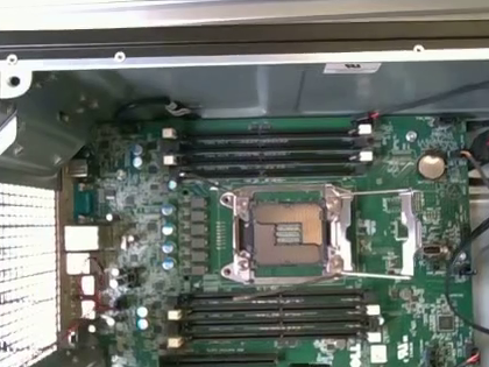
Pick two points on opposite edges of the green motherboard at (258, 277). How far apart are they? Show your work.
Real size: about 27.1 cm
Endpoints: (97, 289), (444, 264)
Apparent size = sqrt((444 - 97)^2 + (289 - 264)^2) = 348 px
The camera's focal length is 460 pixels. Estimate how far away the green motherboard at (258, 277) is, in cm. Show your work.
Distance from the camera = focal length * real size / apparent size = 460 * 27.1 / 348 = 35.8 cm
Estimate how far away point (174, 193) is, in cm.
36.0
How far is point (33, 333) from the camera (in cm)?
28.8
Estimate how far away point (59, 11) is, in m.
0.383
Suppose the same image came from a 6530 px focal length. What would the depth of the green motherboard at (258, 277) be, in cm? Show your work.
Distance from the camera = focal length * real size / apparent size = 6530 * 27.1 / 348 = 508.5 cm
